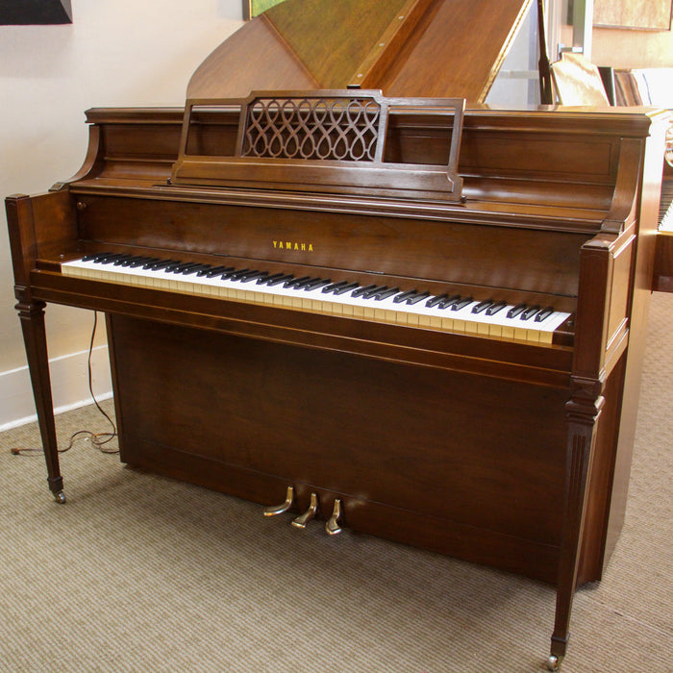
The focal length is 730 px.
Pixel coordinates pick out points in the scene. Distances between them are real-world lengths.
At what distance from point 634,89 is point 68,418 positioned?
5.30 meters

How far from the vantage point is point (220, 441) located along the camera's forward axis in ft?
8.33

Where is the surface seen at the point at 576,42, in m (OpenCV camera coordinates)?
(1.64, -2.01, 5.01)

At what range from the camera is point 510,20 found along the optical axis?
224 cm

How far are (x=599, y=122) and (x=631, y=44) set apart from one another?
6365mm

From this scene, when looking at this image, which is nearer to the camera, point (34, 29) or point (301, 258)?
point (301, 258)

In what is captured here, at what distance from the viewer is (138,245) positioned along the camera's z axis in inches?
93.1

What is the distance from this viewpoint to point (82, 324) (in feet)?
11.2

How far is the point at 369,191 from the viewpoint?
1.92 m

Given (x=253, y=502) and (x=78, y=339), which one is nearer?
(x=253, y=502)

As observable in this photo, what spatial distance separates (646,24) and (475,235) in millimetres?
6604

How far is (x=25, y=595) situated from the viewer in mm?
2066

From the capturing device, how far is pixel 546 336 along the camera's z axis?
153 cm

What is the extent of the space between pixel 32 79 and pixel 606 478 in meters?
2.68

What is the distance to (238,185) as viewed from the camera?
2125 mm

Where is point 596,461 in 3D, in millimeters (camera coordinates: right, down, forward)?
(680, 325, 1918)

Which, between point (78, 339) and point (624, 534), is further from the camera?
point (78, 339)

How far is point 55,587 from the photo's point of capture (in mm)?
2102

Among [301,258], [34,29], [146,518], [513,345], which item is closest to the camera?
[513,345]

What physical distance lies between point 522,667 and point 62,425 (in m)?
2.20

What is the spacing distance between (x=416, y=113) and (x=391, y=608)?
52.1 inches

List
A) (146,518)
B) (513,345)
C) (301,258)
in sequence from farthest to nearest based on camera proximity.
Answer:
(146,518) → (301,258) → (513,345)

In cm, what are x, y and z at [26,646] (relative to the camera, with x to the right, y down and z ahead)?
(-79, 79, 186)
